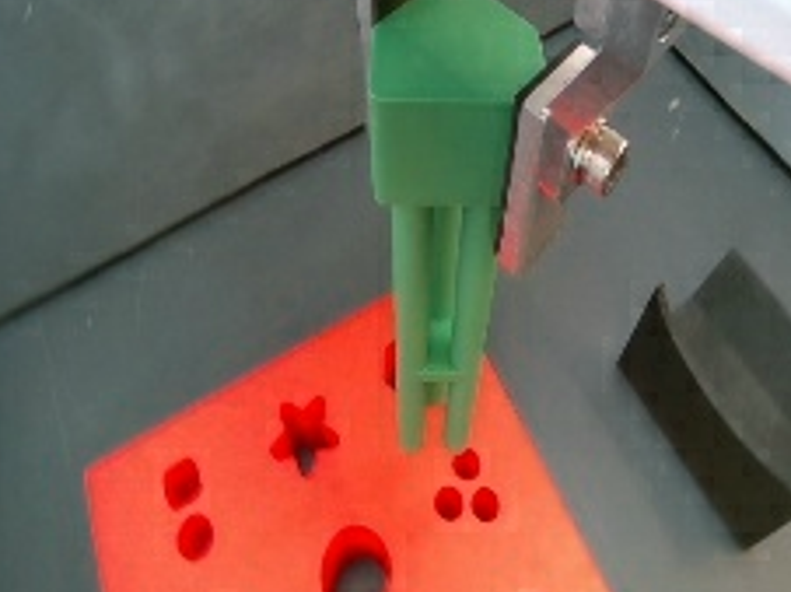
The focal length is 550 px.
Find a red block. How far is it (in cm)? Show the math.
Location: (243, 520)
Edge pixels: (92, 514), (565, 514)
Size in pixels = 565 - 92 = 473 px
Physical size ≈ 25.5 cm
Distance from the camera = focal length * physical size / size in pixels = 550 * 25.5 / 473 = 29.7 cm
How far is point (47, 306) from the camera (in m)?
0.403
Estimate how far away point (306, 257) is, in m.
0.428
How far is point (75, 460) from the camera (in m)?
0.354
